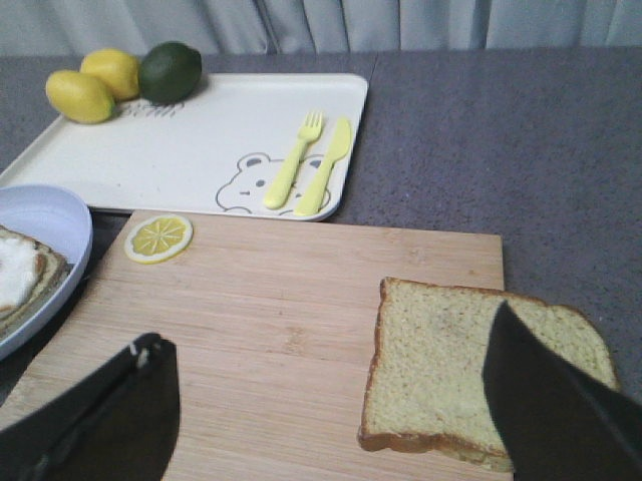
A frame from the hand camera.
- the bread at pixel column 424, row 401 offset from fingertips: Right by 60 mm, then down by 131 mm, then forward by 146 mm.
